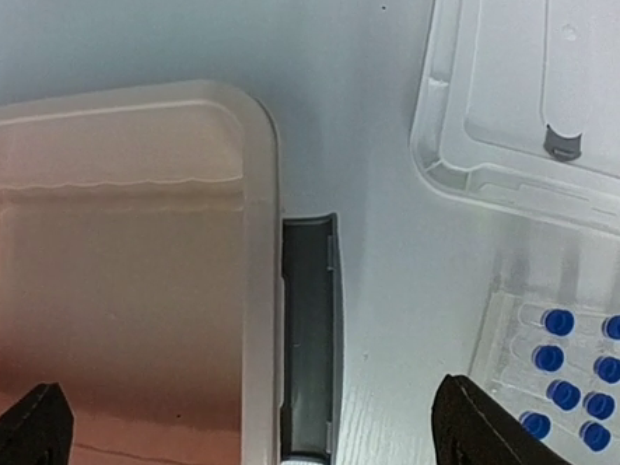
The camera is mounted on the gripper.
Estimate the distance between the fingertips and the grey handle at (307, 336).
a: 156 mm b: 302 mm c: 586 mm d: 80 mm
Answer: d
Can you tell me the distance from the gripper's fingers to the white rectangular lid at (540, 42)?
a: 210 mm b: 333 mm c: 844 mm d: 531 mm
Answer: b
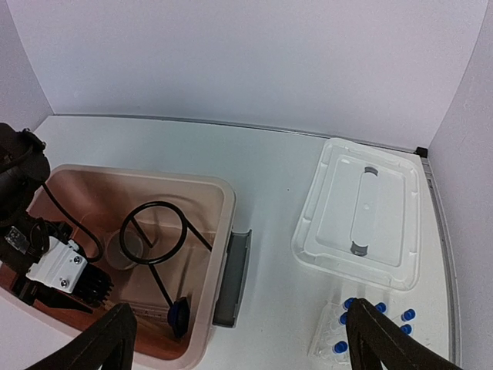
Estimate the distance between the fingertips and the beige tub at (225, 193).
a: 49 mm b: 100 mm c: 24 mm d: 202 mm
Answer: d
Can you tell me the distance from the gripper's fingers to the white lid at (362, 216)?
a: 391 mm b: 190 mm
Answer: a
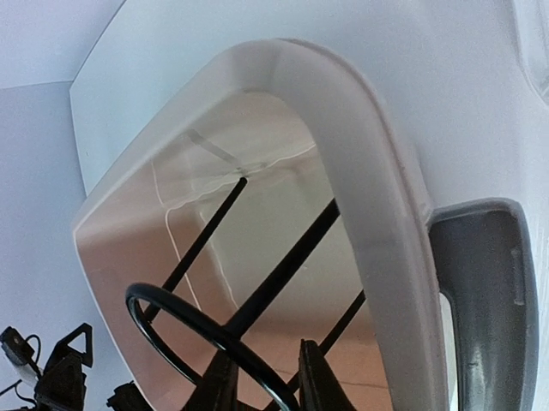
Estimate the distance between the fingertips and the beige plastic tub at (377, 257).
a: 63 mm b: 89 mm
Answer: a
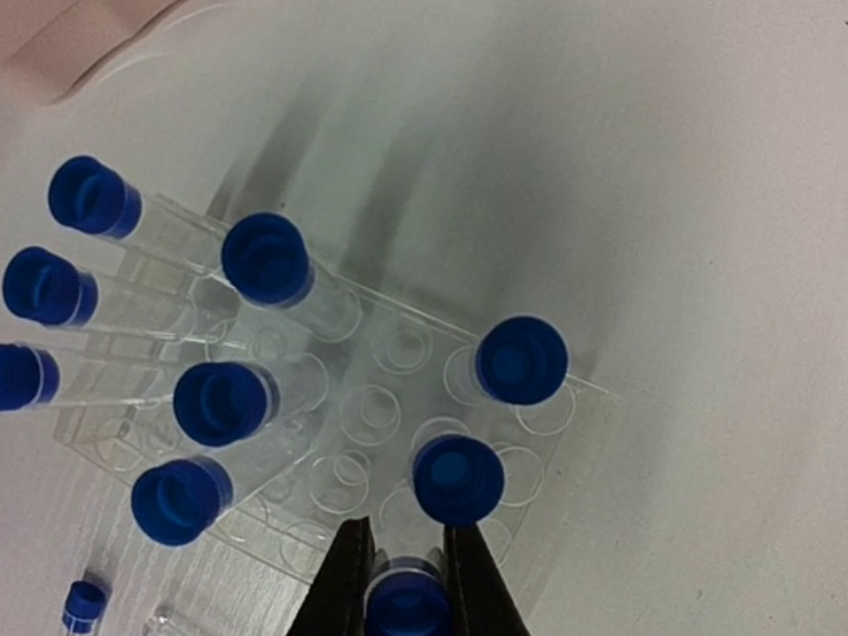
Estimate the distance between the fingertips and the rack at (396, 348).
a: 73 mm b: 396 mm c: 128 mm d: 225 mm
Answer: a
